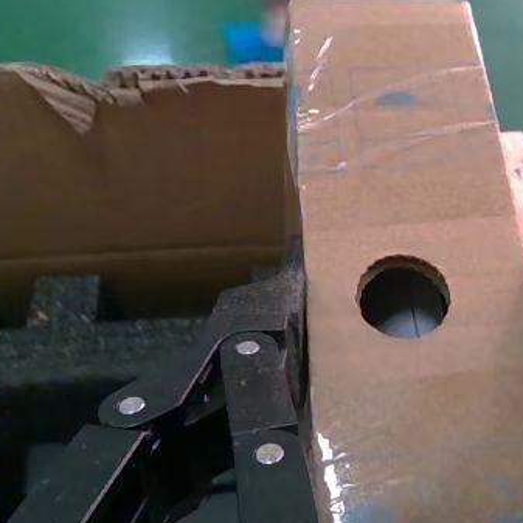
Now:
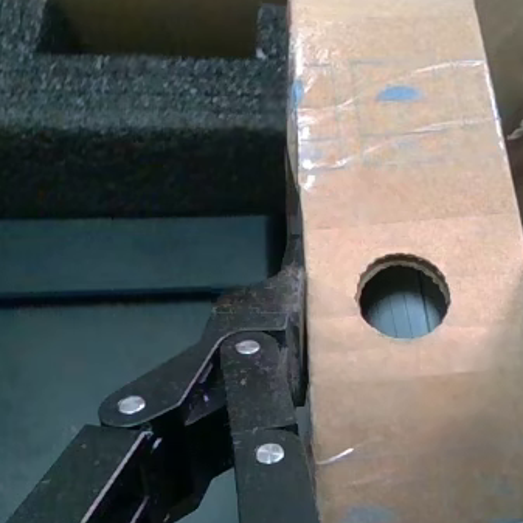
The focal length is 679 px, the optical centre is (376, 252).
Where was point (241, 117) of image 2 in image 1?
hidden
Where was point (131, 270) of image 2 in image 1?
hidden
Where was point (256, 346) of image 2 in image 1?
on the gripper
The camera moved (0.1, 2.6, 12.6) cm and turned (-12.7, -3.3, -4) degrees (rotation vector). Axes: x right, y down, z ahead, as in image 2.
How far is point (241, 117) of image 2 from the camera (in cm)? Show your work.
In image 1: hidden, so can't triangulate
Estimated depth: about 30.2 cm
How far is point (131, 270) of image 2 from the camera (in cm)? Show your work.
In image 1: hidden, so can't triangulate
Estimated depth: about 33.9 cm
